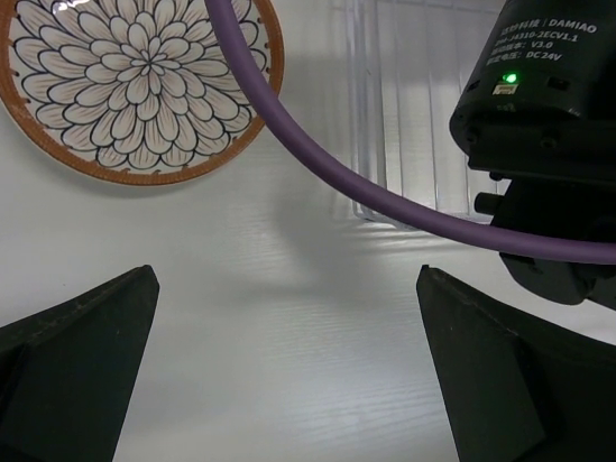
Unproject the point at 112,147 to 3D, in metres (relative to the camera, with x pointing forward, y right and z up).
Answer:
(0.316, -0.142, 0.061)

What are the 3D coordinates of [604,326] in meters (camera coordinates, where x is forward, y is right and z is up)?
(0.419, 0.283, -0.092)

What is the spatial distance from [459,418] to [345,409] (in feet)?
0.847

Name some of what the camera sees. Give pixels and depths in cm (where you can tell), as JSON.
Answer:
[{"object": "purple cable", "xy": [312, 153]}, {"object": "rack", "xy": [391, 98], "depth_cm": 38.9}]

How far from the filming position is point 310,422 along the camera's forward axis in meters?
0.345

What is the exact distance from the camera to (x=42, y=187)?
0.313m

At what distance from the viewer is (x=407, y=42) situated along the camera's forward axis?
1.304 feet

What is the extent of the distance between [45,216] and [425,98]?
327 millimetres

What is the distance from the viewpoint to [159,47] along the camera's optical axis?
1.104 feet

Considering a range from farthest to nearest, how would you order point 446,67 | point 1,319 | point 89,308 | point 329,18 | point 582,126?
point 446,67 → point 329,18 → point 1,319 → point 582,126 → point 89,308

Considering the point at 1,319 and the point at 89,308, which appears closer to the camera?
the point at 89,308

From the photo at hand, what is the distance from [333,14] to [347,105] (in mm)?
84

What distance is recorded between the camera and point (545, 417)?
0.072 meters

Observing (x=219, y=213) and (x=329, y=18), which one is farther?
(x=329, y=18)

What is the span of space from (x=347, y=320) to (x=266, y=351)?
0.228ft

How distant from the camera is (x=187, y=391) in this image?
326 mm

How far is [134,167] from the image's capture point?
0.317 metres

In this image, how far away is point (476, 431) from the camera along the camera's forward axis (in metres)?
0.100
